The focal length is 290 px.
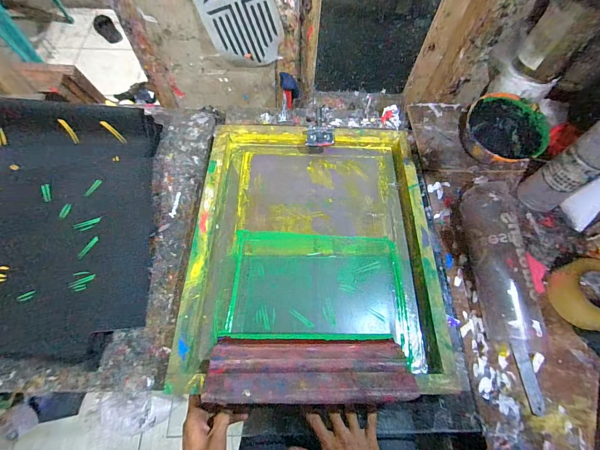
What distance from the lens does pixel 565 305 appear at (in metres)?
0.576

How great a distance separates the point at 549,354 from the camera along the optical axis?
0.530 metres

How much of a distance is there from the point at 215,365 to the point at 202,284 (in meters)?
0.143

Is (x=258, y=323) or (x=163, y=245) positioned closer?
(x=258, y=323)

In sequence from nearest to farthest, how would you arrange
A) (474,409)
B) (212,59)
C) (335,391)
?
(335,391) → (474,409) → (212,59)

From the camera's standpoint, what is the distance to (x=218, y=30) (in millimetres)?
649

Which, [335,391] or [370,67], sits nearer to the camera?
[335,391]

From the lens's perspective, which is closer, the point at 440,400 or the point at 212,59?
the point at 440,400

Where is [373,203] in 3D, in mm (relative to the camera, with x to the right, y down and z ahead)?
(163, -47, 652)

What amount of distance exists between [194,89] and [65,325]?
2.067ft

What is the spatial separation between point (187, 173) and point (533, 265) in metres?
0.776

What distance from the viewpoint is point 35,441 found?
0.951 meters

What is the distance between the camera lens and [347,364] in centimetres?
45.1

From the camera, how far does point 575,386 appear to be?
51.5 cm

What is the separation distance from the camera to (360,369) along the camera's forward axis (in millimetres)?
445

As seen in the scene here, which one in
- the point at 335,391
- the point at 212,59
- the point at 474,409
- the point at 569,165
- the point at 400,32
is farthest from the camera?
the point at 400,32

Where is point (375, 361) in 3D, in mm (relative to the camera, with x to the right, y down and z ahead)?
(118, 214, 458)

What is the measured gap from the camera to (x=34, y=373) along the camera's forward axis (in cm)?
49.9

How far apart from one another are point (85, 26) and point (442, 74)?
2.471m

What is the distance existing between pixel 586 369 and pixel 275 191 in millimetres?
677

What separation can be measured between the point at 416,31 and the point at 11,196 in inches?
41.55

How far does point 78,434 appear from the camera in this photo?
99.1 centimetres

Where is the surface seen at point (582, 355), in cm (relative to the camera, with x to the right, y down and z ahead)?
(52.3, 24.1, 54.1)
